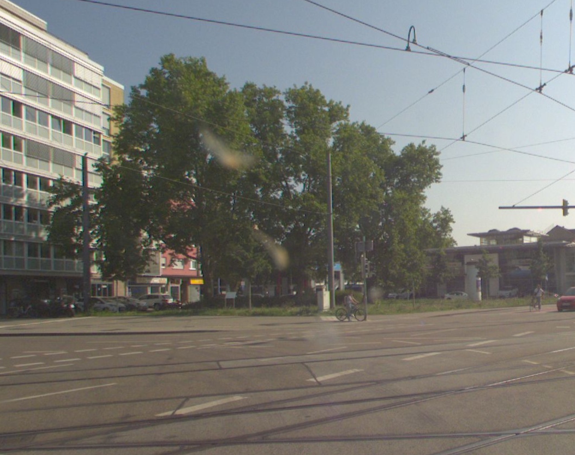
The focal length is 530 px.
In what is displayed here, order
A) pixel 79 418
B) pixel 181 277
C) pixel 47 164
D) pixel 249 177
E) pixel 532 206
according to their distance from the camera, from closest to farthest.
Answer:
pixel 79 418
pixel 532 206
pixel 249 177
pixel 47 164
pixel 181 277

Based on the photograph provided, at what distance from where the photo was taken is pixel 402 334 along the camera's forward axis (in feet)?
54.9

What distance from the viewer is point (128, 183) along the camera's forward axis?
1761 inches

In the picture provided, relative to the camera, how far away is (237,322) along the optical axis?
2764 cm

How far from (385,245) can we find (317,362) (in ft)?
130

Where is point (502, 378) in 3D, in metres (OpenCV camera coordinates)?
(3.42, 2.39, 7.86)

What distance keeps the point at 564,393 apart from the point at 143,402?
5.87 meters

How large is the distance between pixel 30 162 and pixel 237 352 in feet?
140

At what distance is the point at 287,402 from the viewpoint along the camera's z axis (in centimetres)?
748

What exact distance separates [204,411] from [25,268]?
155ft

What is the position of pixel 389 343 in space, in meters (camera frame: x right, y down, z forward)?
(2.79, 3.10, 14.23)

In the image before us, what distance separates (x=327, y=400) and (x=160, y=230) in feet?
144

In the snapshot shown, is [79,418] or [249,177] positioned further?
[249,177]

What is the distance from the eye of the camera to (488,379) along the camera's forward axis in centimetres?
774

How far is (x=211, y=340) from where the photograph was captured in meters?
17.6

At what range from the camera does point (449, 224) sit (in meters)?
53.5

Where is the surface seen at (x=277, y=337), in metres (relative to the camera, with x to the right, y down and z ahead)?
(-0.17, 3.52, 17.90)

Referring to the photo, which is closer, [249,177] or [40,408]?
[40,408]

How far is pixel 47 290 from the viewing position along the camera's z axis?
54402mm

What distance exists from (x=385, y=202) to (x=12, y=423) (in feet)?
148

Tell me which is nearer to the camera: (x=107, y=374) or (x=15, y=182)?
(x=107, y=374)

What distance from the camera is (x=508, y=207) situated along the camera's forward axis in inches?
1122

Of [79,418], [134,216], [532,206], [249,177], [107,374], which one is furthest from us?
[134,216]
